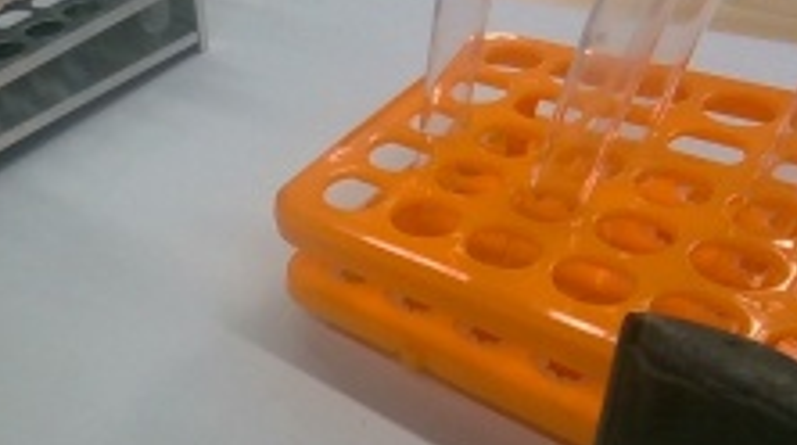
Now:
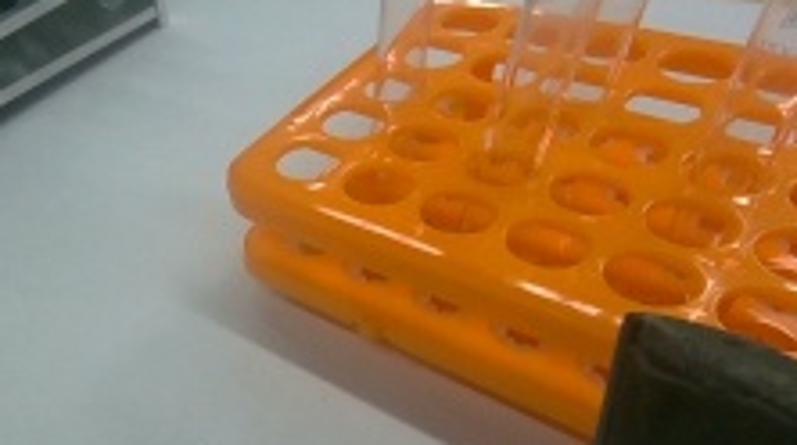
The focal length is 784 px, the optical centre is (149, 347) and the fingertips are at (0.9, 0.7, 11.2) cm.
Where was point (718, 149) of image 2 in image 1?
[763, 192]
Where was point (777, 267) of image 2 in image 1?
out of view
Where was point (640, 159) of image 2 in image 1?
[682, 199]
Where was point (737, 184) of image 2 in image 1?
[781, 227]
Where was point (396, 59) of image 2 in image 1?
[442, 93]
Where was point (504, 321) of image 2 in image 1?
[545, 353]
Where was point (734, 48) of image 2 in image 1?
[783, 93]
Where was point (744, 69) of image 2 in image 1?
[793, 115]
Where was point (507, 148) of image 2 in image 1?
[552, 185]
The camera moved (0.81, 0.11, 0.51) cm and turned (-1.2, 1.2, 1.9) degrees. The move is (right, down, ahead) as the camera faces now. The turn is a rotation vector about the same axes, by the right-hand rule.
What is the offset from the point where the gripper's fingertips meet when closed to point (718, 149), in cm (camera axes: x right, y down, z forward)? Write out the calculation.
Match in image 1: (763, 192)
Lens distortion: small, but the parallax is too slight for a reliable depth
Depth ≈ 19.0 cm
Right of the camera ≈ 14.0 cm
Down from the camera ≈ -4.9 cm
From the fingertips = (right, down, depth) − fingertips = (14.0, -4.9, 19.0) − (0.9, 0.7, 11.2) = (13.1, -5.6, 7.8) cm
Would closing now pinch that exact spot? no
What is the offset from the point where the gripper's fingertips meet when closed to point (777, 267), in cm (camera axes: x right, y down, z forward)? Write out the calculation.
Match in image 1: out of view, so can't triangulate
Depth ≈ 16.7 cm
Right of the camera = (x − centre x) × depth / focal length = (777 − 149) × 16.7 / 784 = 13.4 cm
Down from the camera = (y − centre y) × depth / focal length = (267 − 347) × 16.7 / 784 = -1.7 cm
From the fingertips = (right, down, depth) − fingertips = (13.4, -1.7, 16.7) − (0.9, 0.7, 11.2) = (12.5, -2.4, 5.5) cm
Would closing now pinch that exact spot? no
